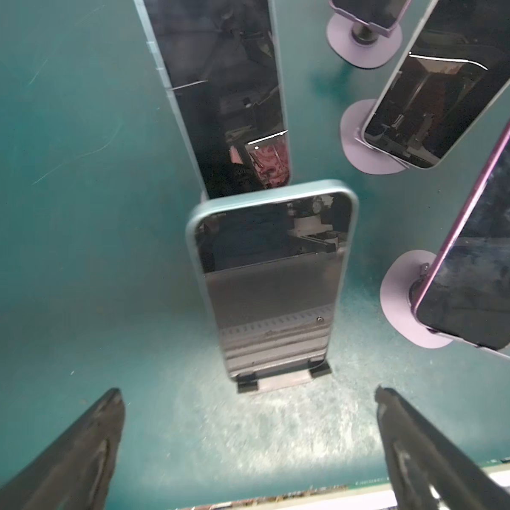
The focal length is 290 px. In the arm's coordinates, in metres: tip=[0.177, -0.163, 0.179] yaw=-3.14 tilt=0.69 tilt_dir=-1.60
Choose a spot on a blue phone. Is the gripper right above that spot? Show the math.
Blue phone: at (270, 281)
Going straight down, the gripper lands at: (241, 362)
Offset right in the picture ≈ 0.014 m
Offset up in the picture ≈ 0.043 m
Picture right, in the arm's axes = (cos(yaw), sin(yaw)) = (cos(-3.14), sin(-3.14)) = (-1.000, -0.002)
Picture up, in the arm's axes = (-sin(yaw), cos(yaw)) = (0.002, -1.000)
Move = offset right × picture right + offset up × picture up = 0.014 × (-1.000, -0.002) + 0.043 × (0.002, -1.000) = (-0.014, -0.043) m
New position = tip + move = (0.177, -0.163) + (-0.014, -0.043) = (0.163, -0.206) m
Distance to move = √((-0.014)² + (-0.043)²) = 0.045 m
Lined up (within 0.02 m)? 0.045 ≥ 0.02, so no
